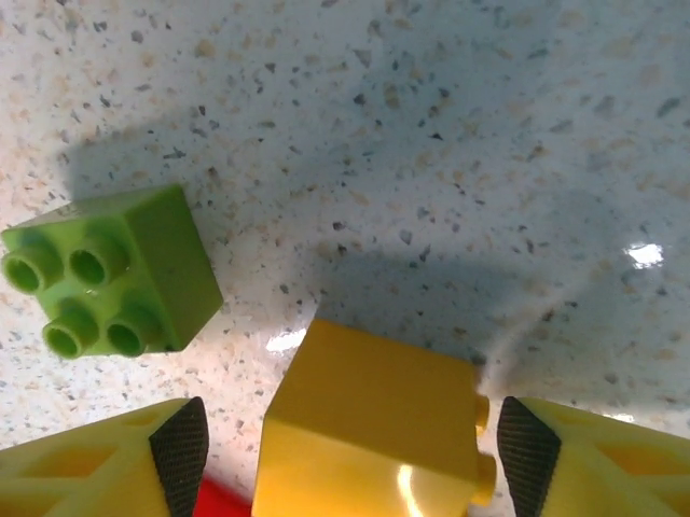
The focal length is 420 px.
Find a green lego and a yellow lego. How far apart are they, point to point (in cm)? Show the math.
Green lego: pixel (115, 268), depth ≈ 7.8 cm
Yellow lego: pixel (370, 435), depth ≈ 7.5 cm
Difference in the image plane ≈ 5.6 cm
Depth difference = 7.8 − 7.5 = 0.3 cm
Distance = √(difference in the image plane² + depth difference²) = √(5.6² + 0.3²) = 5.6 cm
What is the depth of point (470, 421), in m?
0.081
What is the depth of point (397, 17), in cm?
7.0
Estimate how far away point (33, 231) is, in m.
0.081
